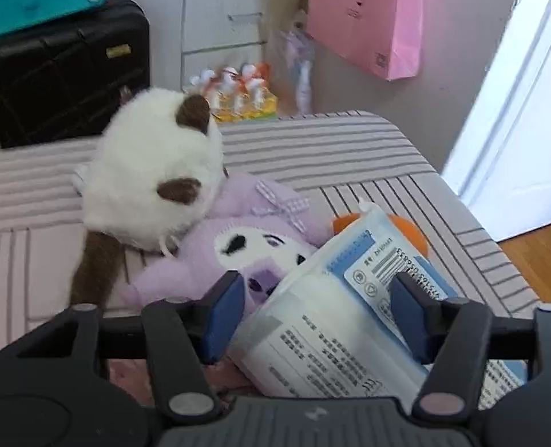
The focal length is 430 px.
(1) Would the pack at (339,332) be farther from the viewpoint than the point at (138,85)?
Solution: no
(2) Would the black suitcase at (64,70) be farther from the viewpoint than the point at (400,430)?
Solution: yes
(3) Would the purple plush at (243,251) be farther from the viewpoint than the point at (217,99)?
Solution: no
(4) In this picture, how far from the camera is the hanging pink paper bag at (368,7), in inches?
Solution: Its depth is about 29.4 in.
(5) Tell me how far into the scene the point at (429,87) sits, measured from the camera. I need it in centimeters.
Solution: It's about 76.0 cm away.
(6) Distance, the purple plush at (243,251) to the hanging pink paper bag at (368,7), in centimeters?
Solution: About 73.6 cm, straight-line.
